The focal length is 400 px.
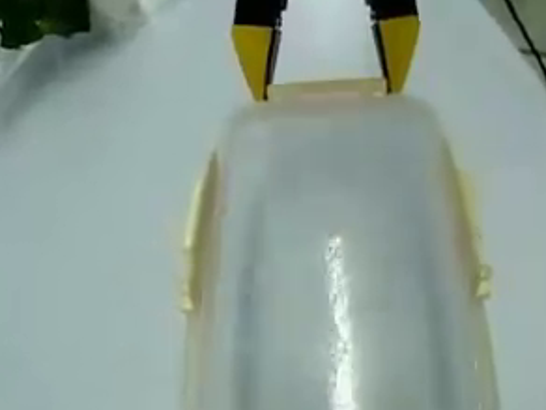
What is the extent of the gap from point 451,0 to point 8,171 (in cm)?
57.0

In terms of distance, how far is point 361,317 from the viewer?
0.598 feet

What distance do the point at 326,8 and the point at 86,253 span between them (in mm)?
381

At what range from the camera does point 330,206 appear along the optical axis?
0.23 metres

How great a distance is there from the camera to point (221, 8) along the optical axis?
1.656 ft

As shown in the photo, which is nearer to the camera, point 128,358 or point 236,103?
point 128,358

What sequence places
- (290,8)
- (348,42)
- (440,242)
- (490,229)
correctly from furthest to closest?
1. (290,8)
2. (348,42)
3. (490,229)
4. (440,242)

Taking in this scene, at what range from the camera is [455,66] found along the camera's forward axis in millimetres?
337

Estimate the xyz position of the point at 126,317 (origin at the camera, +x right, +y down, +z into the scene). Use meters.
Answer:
(-0.094, 0.065, 0.232)

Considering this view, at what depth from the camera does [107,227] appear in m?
0.28

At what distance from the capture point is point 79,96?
1.422 feet

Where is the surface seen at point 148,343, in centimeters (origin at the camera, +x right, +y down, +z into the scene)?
(-7.6, 7.7, 21.8)

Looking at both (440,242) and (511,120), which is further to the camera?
(511,120)

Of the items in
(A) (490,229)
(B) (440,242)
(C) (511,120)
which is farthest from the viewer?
(C) (511,120)

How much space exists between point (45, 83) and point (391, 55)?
51.9cm

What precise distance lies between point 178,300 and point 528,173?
25.4 centimetres

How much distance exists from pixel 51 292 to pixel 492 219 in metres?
0.31

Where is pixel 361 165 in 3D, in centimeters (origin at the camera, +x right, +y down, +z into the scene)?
(5.3, -2.5, 23.8)

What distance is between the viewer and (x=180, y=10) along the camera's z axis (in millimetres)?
536

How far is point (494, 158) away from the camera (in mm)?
258

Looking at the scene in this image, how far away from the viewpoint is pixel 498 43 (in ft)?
1.19

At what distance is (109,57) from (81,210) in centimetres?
28.4
